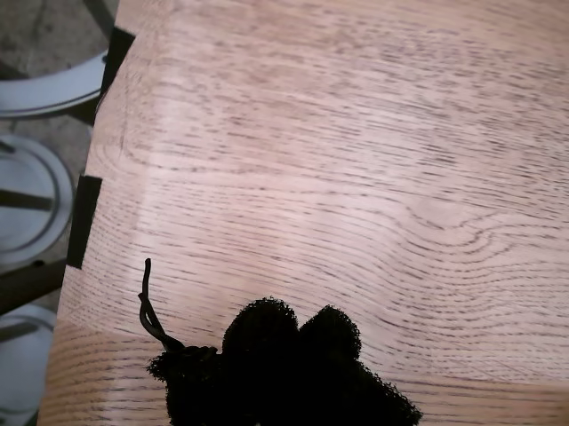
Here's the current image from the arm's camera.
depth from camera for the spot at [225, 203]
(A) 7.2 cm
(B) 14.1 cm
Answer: (B) 14.1 cm
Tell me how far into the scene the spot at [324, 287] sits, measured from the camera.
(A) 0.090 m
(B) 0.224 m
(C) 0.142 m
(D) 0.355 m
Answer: (C) 0.142 m
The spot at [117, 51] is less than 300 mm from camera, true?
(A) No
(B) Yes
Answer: (B) Yes
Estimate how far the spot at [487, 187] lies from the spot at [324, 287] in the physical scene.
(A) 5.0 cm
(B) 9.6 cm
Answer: (B) 9.6 cm
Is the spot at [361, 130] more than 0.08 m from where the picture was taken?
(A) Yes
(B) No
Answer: (A) Yes
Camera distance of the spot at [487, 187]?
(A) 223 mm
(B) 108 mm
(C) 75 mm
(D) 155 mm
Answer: (D) 155 mm
